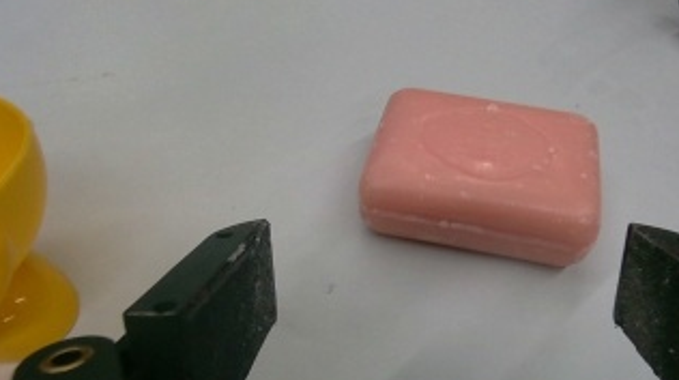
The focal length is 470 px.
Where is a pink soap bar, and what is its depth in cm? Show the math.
Location: (480, 177)
Endpoints: (370, 153), (600, 196)
Apparent size = √((600 − 370)² + (196 − 153)²) = 234 px
Physical size ≈ 7.4 cm
Distance = focal length × physical size / apparent size = 470 × 7.4 / 234 = 14.9 cm
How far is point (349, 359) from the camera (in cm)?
14.0
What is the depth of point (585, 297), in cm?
15.5
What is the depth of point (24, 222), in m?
0.114
